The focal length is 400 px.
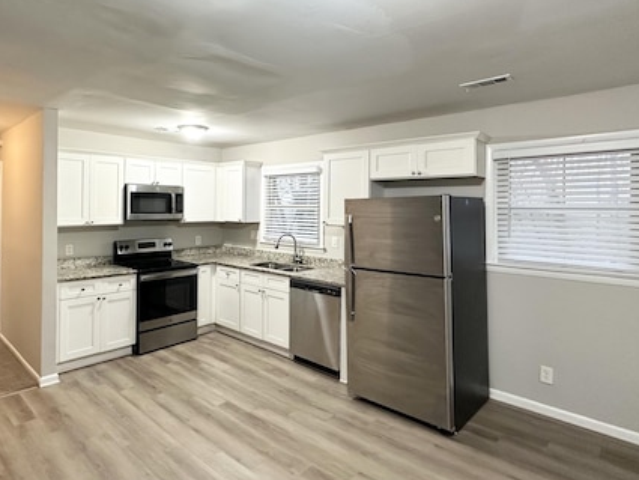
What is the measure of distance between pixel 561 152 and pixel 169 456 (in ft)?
12.1

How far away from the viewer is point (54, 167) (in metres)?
3.28

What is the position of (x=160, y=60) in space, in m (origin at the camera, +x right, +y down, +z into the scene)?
(-0.98, -1.10, 2.22)

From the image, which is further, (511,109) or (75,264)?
(75,264)

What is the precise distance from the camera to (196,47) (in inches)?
80.6

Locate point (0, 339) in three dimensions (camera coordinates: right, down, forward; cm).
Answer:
(-395, 123, 447)

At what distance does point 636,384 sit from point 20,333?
5389mm

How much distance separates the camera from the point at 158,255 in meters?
4.94

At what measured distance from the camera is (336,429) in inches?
124

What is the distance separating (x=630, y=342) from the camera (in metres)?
3.29

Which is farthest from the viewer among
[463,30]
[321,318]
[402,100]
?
[321,318]

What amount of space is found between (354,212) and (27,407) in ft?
10.5

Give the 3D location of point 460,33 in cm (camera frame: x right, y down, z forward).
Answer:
(70, -106, 207)

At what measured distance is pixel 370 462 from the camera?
2805mm

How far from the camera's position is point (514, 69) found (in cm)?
267

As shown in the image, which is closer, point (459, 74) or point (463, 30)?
point (463, 30)

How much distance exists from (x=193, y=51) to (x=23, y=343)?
141 inches

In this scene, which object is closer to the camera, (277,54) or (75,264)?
(277,54)

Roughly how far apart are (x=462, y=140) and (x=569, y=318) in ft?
5.31

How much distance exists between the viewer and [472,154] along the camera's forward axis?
3490mm

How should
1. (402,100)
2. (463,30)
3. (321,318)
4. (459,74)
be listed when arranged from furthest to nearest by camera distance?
(321,318), (402,100), (459,74), (463,30)

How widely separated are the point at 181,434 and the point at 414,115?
339 cm

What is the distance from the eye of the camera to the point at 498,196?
3.75 m
